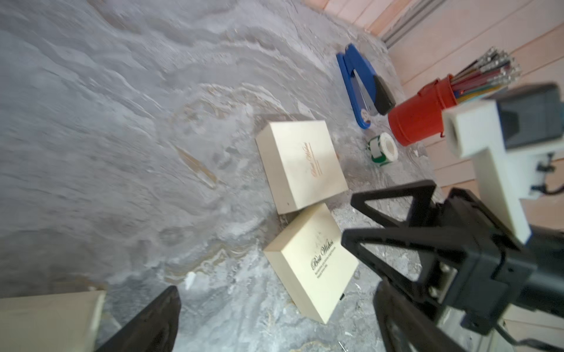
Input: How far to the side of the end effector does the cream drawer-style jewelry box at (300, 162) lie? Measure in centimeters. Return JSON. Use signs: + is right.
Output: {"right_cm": 2.6}
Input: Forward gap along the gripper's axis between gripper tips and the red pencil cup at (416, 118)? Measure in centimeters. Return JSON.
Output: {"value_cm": 34.3}
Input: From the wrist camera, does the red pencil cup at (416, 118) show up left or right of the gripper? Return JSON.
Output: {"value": "right"}
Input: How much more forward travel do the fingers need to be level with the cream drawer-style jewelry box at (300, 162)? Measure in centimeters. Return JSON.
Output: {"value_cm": 14.0}
